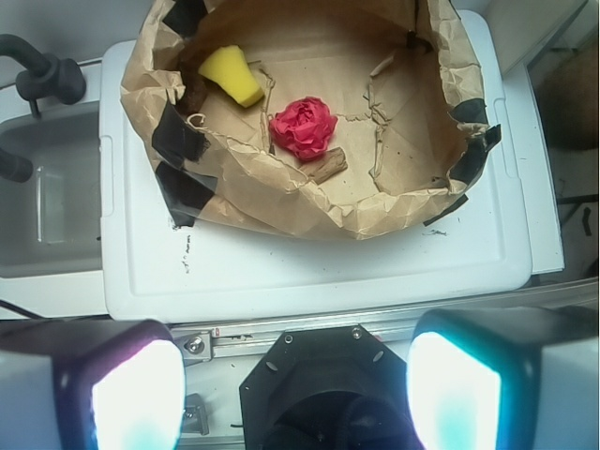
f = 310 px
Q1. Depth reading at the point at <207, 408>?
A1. 28.4 cm

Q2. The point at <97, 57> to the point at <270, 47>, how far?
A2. 19.7 cm

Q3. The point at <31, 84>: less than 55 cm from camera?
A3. yep

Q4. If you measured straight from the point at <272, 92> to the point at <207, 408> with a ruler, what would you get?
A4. 31.5 cm

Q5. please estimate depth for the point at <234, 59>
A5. 28.0 cm

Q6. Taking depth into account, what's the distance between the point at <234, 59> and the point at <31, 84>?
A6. 20.9 cm

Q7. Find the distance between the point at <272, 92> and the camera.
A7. 31.1 cm

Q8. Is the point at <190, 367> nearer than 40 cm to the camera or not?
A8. yep

